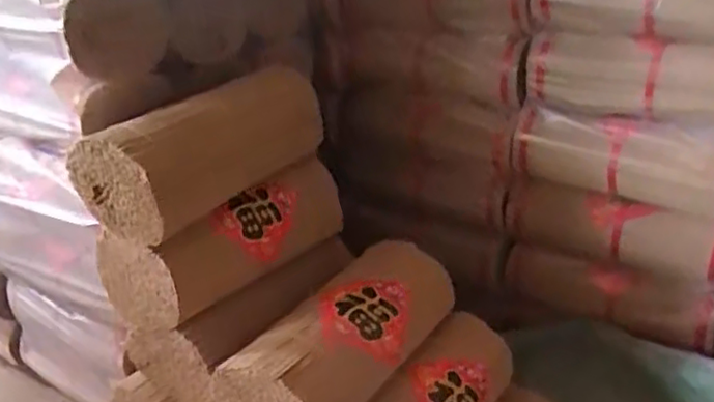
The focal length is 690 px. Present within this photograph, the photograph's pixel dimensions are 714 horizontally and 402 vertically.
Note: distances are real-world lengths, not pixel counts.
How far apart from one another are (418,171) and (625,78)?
43.7 centimetres

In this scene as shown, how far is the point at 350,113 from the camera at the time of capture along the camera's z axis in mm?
1304

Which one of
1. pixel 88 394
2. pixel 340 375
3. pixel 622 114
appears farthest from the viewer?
pixel 88 394

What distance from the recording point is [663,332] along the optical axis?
41.09 inches

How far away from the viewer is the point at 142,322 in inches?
33.45

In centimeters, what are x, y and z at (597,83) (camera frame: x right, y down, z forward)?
(33.5, -16.4, 96.2)

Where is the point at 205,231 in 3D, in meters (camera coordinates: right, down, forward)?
(-0.187, 0.038, 0.857)

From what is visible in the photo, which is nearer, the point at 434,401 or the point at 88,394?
the point at 434,401

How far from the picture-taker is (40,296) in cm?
104.1

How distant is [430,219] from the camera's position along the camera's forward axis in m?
1.271

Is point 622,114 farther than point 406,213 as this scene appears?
No

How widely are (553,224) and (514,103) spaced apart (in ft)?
0.730

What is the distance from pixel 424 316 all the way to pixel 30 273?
1.903ft

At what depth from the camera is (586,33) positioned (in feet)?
3.153

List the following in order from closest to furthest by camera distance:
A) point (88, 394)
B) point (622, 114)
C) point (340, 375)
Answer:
point (340, 375) → point (622, 114) → point (88, 394)

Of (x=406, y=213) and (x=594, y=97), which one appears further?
(x=406, y=213)

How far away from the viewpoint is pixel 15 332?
1.172m

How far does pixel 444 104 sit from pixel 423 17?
6.28 inches

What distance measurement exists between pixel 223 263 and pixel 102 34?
368mm

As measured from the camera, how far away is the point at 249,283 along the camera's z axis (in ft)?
3.048

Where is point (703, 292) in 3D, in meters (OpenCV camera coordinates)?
(0.492, 0.130, 0.982)

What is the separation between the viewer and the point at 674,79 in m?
0.904

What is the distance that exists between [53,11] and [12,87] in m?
0.183
